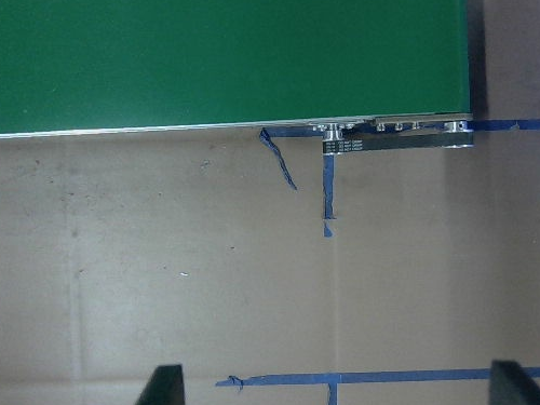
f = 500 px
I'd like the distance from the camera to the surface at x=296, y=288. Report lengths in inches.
19.1 in.
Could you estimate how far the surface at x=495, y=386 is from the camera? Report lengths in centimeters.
13.8 cm.
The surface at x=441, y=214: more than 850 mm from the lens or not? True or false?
False.
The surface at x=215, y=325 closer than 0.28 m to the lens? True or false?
False.
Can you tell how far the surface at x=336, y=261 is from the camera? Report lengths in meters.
0.483 m.
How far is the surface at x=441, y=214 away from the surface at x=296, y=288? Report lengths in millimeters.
156 mm.
